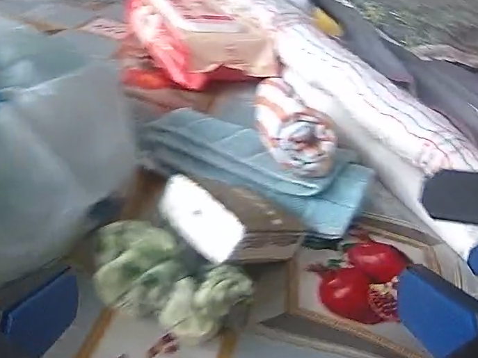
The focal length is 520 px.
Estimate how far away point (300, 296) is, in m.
0.274
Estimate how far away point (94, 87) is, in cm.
27.6
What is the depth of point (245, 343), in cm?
23.8
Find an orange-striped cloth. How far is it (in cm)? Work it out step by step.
Pixel: (300, 136)
Edge pixels: (271, 154), (310, 109)
Size in pixels = √((310 − 271)² + (154 − 109)²) = 60 px
True size ≈ 3.7 cm
Distance = focal length × true size ÷ size in pixels = 520 × 3.7 ÷ 60 = 32.1 cm
